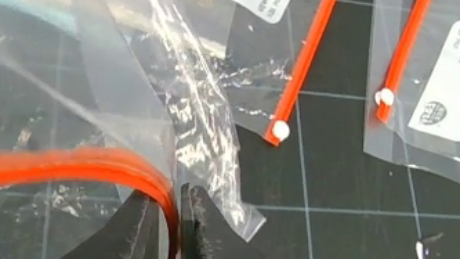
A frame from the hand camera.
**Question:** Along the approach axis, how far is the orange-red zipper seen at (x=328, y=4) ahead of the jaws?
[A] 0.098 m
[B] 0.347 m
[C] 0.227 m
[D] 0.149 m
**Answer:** [B] 0.347 m

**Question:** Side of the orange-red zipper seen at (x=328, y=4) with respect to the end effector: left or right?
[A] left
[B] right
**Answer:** [B] right

